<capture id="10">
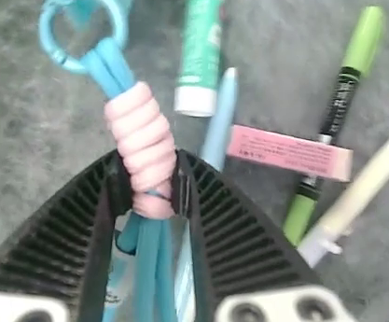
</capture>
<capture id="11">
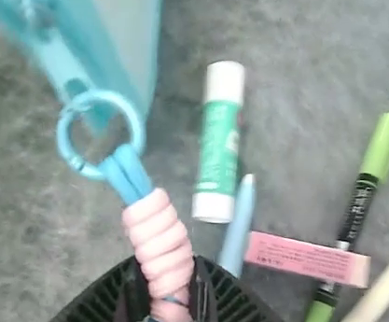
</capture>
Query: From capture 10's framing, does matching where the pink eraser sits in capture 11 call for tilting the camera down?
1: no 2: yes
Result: 1
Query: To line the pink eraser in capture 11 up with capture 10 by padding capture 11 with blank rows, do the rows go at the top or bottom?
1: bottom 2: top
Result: 1
